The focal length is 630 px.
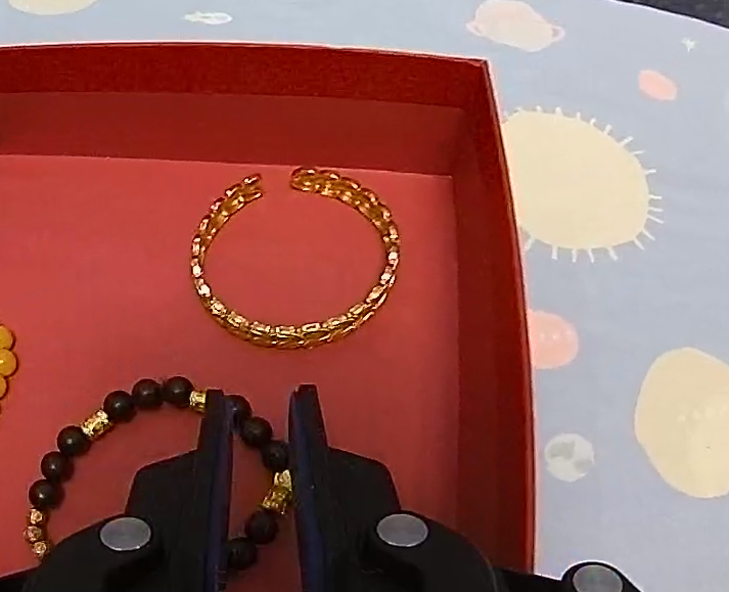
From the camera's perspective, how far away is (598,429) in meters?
0.164

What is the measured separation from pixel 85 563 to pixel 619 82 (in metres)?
0.248

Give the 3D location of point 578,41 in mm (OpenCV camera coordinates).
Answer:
(95, -106, 247)

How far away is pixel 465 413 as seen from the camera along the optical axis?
0.511 feet

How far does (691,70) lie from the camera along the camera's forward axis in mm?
247

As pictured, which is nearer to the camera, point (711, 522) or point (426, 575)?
point (426, 575)

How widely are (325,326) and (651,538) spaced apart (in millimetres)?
107

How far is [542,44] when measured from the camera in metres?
0.243

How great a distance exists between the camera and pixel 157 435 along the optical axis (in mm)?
153

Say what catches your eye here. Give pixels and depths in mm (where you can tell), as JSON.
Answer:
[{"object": "gold bangle", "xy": [307, 330]}, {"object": "dark bead bracelet", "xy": [143, 391]}, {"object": "yellow bead bracelet", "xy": [2, 360]}, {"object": "red tray", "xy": [132, 70], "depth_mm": 163}]

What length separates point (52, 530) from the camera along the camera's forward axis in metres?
0.137

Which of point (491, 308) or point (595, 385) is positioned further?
point (595, 385)

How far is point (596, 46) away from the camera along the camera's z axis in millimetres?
247

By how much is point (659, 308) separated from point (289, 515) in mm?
126

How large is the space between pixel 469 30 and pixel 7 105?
0.590ft

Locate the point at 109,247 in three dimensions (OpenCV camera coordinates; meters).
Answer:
(-0.075, -0.014, 0.178)

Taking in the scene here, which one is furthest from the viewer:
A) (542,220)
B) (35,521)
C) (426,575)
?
(542,220)

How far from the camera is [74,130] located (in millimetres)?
183
